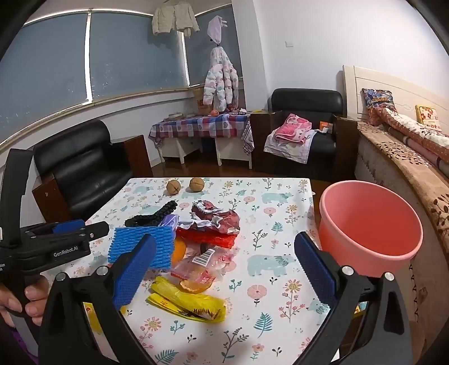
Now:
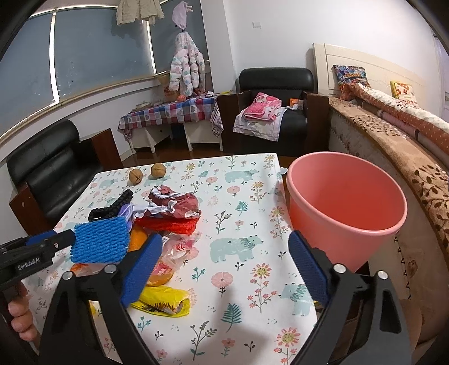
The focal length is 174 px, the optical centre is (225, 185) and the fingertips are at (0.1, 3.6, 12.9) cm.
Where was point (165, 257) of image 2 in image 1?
[211, 267]
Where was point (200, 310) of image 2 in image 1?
[234, 318]
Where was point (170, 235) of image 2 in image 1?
[216, 248]
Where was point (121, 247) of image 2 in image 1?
[167, 255]
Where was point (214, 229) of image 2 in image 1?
[251, 245]
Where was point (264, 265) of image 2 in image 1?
[295, 281]
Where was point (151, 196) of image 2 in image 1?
[195, 210]
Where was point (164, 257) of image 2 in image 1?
[210, 268]
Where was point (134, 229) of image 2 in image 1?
[176, 238]
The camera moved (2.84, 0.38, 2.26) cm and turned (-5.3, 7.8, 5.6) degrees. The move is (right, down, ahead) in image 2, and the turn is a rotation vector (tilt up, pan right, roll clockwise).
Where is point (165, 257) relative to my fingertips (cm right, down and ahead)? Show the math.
Match in image 1: (211, 267)
Lens distortion: too large to triangulate
Depth by eye ≈ 15.6 cm
Right of the camera ≈ -6.0 cm
Down from the camera ≈ 7.2 cm
Offset = (right, down, depth) - fingertips = (-6.0, 7.2, 15.6) - (0.1, 3.6, 12.9) = (-6.1, 3.6, 2.7) cm
Is that point where the fingertips would close? no
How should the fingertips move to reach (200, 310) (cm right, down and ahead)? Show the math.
Match in image 1: (234, 318)
Lens distortion: too large to triangulate
Depth by eye ≈ 14.2 cm
Right of the camera ≈ -2.6 cm
Down from the camera ≈ 12.8 cm
Offset = (right, down, depth) - fingertips = (-2.6, 12.8, 14.2) - (0.1, 3.6, 12.9) = (-2.7, 9.2, 1.3) cm
Is that point where the fingertips would close? no
